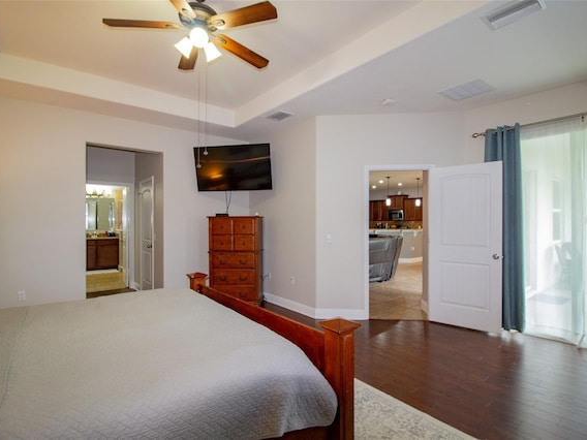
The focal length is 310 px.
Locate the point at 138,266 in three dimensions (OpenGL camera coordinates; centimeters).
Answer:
(-298, -91, -598)

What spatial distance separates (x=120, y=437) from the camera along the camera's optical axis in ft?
3.21

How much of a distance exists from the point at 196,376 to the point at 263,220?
4069mm

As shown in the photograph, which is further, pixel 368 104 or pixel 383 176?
pixel 383 176

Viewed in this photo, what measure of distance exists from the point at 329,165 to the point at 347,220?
2.62ft

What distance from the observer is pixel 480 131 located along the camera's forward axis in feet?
13.3

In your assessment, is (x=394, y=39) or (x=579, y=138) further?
(x=579, y=138)

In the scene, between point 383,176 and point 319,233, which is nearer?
point 319,233

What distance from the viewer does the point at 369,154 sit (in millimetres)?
4280

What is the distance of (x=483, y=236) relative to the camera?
379cm

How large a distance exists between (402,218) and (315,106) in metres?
9.09

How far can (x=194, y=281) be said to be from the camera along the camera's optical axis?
9.56 ft

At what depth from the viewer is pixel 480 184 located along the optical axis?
381 centimetres

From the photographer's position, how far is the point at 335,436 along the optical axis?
1487 mm

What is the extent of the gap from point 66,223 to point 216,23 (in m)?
3.27

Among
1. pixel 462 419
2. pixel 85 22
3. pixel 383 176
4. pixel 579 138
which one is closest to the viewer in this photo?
pixel 462 419

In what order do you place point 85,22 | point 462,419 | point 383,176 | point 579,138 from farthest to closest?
point 383,176 → point 579,138 → point 85,22 → point 462,419

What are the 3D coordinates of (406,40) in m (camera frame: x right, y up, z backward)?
(0.92, 1.46, -2.55)

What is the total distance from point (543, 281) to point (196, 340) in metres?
3.92

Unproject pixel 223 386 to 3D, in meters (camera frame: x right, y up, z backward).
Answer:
(-0.27, -0.64, -1.19)

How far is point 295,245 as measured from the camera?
4.68 metres

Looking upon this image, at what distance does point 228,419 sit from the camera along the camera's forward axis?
116 cm

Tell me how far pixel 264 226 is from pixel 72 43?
3329 mm
